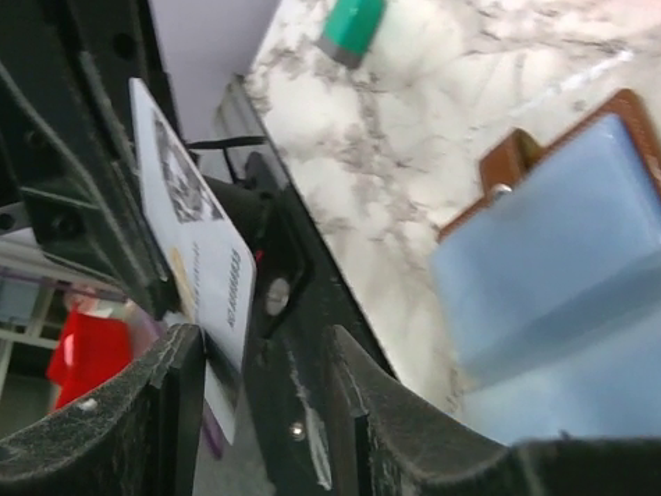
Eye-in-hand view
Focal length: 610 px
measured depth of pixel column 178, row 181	4.8 inches
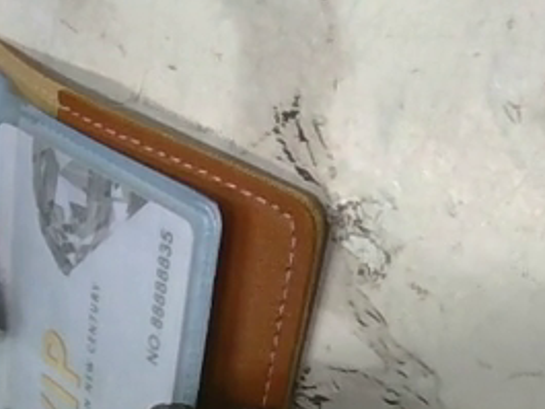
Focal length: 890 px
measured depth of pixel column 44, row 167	6.4 inches
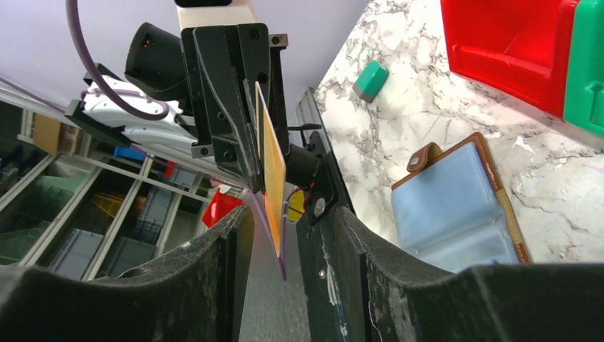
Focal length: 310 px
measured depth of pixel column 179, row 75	11.2 inches
